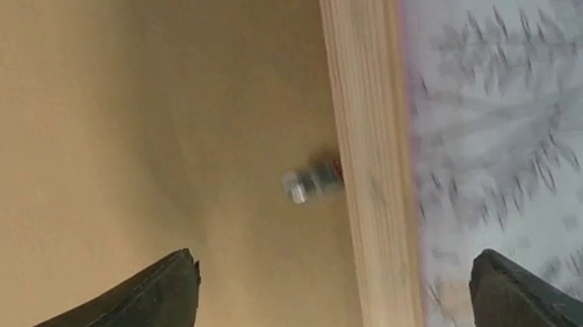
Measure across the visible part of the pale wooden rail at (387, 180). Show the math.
Real size: about 1.6 cm
Edges: (347, 185), (412, 178)
Size in pixels = sqrt((412 - 347)^2 + (185 - 178)^2) = 65 px
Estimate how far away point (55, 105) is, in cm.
15.4
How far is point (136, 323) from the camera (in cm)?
10.4
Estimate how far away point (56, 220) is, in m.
0.17
